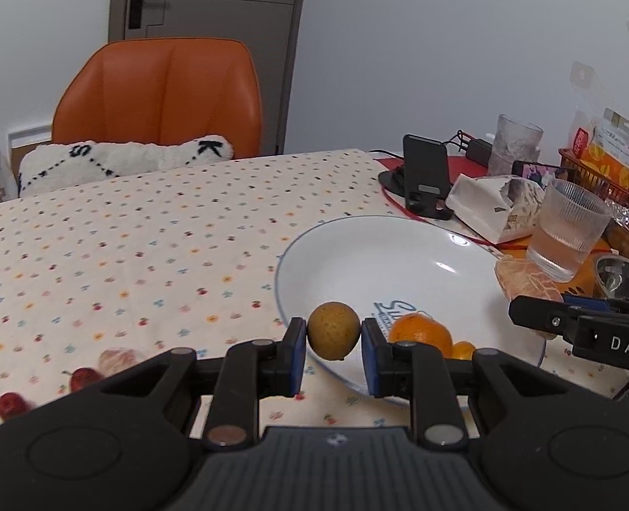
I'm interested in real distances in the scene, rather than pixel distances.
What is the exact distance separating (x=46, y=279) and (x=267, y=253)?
20.9 centimetres

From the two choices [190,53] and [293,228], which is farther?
[190,53]

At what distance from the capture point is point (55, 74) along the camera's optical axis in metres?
1.109

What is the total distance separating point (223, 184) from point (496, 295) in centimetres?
32.8

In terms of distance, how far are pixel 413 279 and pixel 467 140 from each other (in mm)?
525

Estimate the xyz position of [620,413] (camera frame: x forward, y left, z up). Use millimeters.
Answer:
(51, -61, -34)

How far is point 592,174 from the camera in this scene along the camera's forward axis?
0.534 meters

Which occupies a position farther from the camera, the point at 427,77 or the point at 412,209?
the point at 427,77

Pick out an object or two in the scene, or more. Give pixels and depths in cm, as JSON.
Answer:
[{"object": "smaller orange fruit", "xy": [463, 350], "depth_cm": 22.6}, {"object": "plate", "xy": [369, 250], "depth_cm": 32.4}, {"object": "small round brown fruit", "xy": [332, 330], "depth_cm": 14.4}]

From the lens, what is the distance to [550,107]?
0.687 meters

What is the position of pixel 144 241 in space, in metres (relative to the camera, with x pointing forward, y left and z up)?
(0.326, 0.162, 0.012)

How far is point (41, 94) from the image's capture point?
1.117 metres

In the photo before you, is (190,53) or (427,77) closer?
(190,53)

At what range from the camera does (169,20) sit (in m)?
1.233

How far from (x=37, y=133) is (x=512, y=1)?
176.2 cm

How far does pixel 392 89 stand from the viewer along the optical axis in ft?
3.709

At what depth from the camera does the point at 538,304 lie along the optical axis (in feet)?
0.575

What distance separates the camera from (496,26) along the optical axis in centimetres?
73.6
